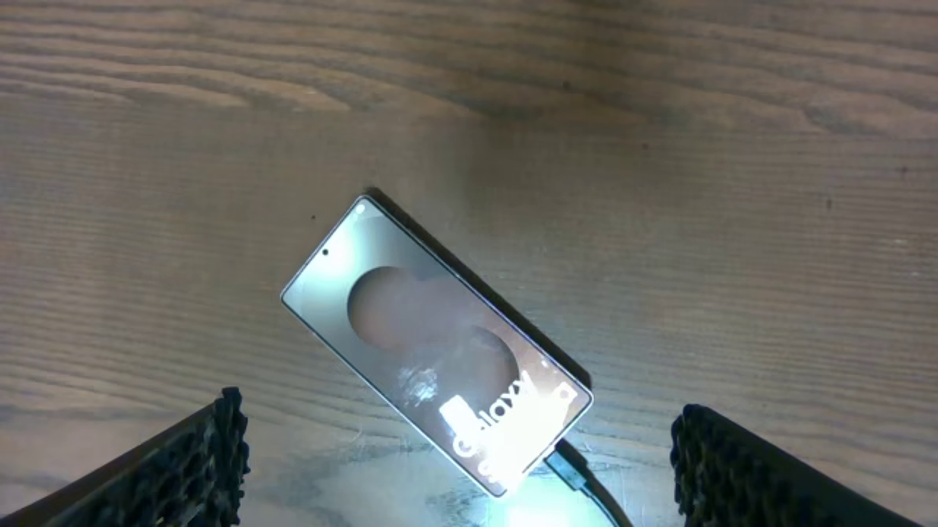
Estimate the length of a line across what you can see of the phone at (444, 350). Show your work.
Physical span ~ 16.2 cm
Endpoints: (324, 240), (551, 448)
Apparent span = sqrt((551 - 324)**2 + (448 - 240)**2) = 308 px
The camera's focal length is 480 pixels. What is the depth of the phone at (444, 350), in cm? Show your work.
Distance from the camera = focal length * physical span / apparent span = 480 * 16.2 / 308 = 25.2 cm
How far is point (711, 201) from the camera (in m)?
0.24
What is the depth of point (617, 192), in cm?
24.9
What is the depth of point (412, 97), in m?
0.26
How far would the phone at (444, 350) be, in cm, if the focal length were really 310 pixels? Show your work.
Distance from the camera = focal length * physical span / apparent span = 310 * 16.2 / 308 = 16.3 cm
